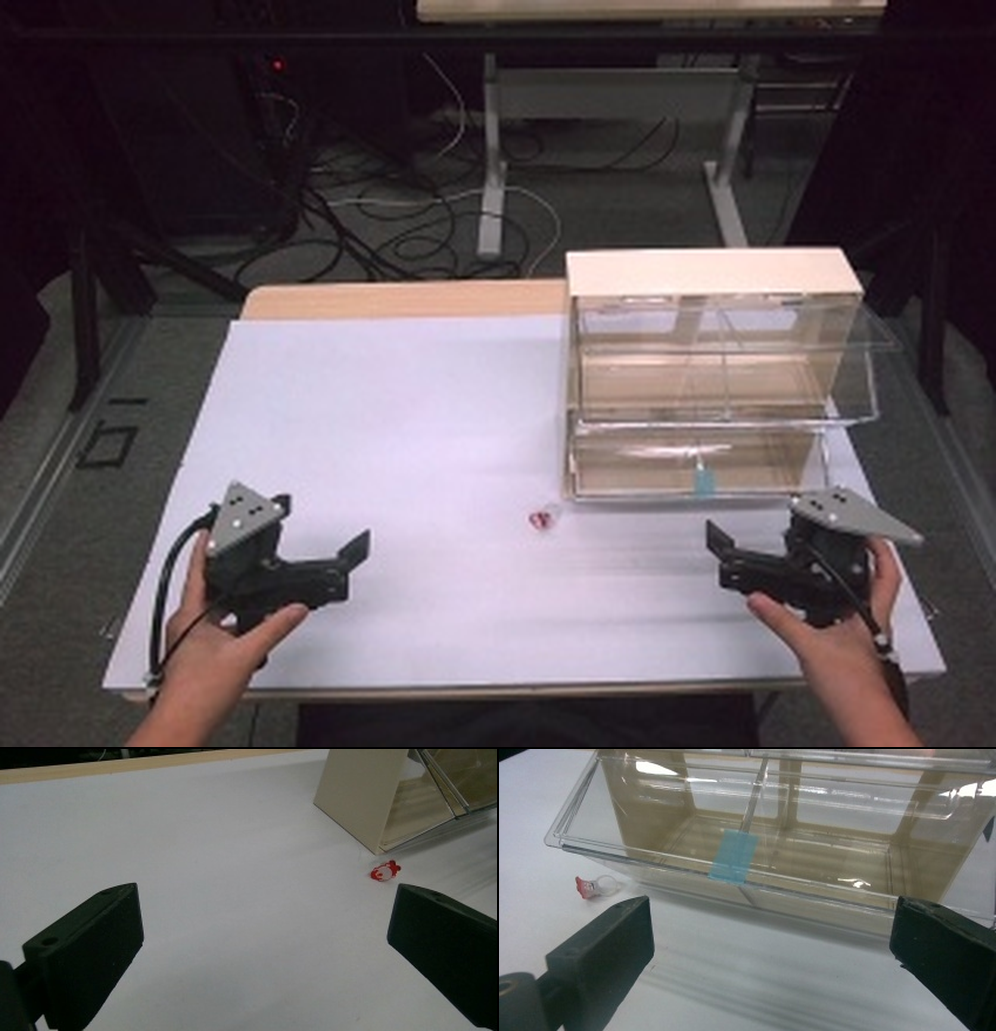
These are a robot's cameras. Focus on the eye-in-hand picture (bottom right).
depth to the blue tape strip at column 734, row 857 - 0.138 m
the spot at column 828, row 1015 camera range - 0.170 m
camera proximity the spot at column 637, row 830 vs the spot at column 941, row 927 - the spot at column 941, row 927
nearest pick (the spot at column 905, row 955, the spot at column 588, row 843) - the spot at column 905, row 955
